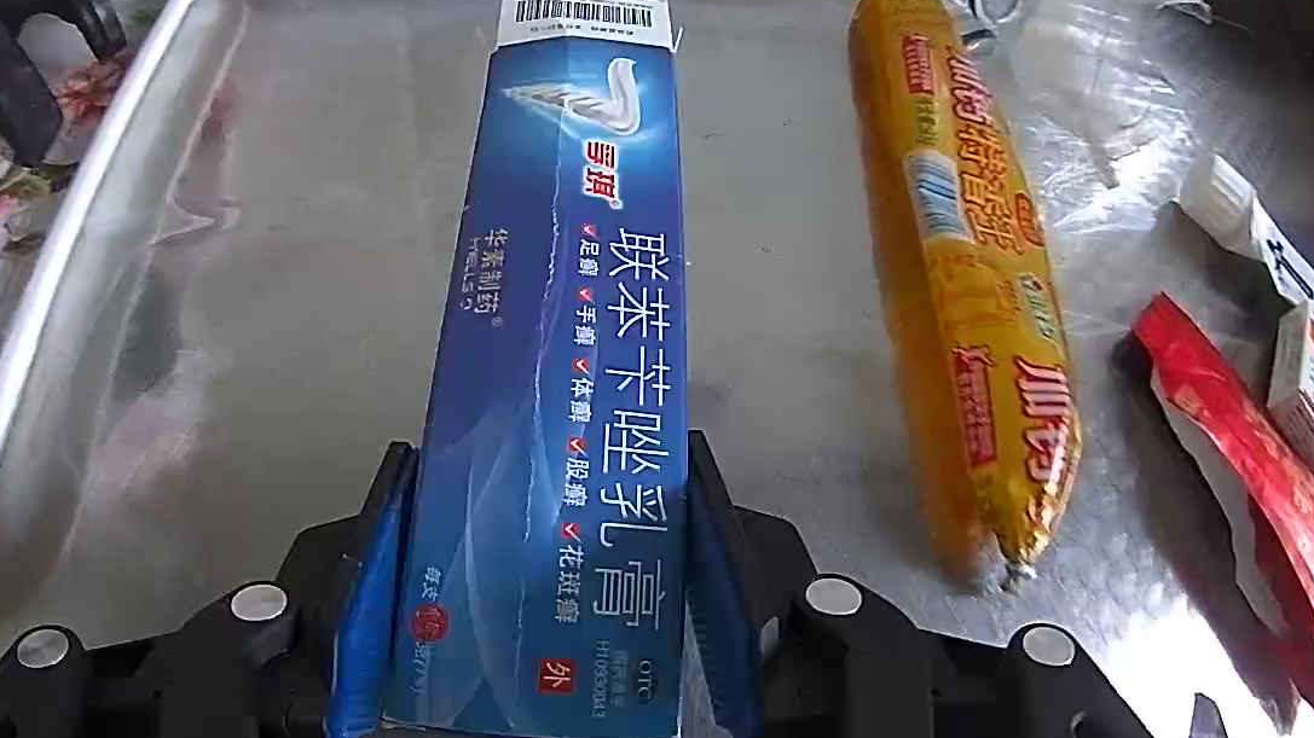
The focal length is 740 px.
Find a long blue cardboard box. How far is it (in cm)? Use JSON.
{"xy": [583, 350], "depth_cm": 11.1}
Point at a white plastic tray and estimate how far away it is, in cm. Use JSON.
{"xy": [93, 230], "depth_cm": 17.1}
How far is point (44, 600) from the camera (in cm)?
11.7
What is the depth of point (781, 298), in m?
0.167
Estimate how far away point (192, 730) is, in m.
0.054
